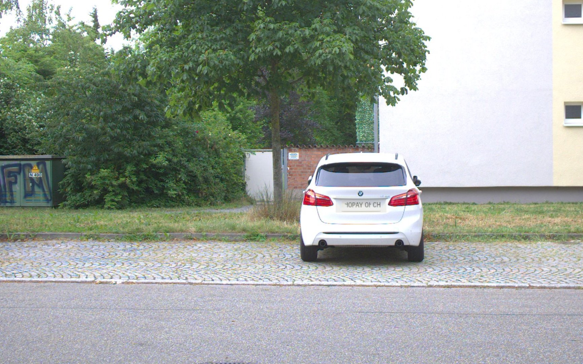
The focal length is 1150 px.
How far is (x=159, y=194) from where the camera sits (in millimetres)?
29875

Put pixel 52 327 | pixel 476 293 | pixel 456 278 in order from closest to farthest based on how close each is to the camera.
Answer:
pixel 52 327 → pixel 476 293 → pixel 456 278

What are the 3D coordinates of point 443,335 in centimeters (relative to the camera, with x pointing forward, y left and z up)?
(922, -121, -122)

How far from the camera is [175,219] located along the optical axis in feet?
79.7

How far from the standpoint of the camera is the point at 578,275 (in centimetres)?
1509

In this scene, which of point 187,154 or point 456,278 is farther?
point 187,154

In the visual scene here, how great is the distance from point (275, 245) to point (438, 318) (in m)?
8.88

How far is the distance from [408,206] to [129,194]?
46.5 ft

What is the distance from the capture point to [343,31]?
20530mm

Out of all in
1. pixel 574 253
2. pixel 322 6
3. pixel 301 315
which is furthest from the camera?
pixel 322 6

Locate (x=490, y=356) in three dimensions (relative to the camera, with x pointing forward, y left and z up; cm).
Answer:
(825, -142, -124)

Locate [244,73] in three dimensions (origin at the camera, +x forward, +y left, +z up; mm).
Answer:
(20278, 837, 1911)

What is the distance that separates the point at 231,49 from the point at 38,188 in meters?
11.5

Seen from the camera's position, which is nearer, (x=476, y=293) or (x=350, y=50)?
(x=476, y=293)

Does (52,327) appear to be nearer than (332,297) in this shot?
Yes

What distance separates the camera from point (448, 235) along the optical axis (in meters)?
19.8

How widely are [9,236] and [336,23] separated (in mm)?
6967

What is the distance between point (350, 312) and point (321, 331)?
1378 millimetres

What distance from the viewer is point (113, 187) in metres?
28.8

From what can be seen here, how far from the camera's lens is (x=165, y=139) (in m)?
29.1

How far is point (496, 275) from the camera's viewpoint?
15015 mm

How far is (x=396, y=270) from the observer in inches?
617

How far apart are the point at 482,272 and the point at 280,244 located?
4559 mm
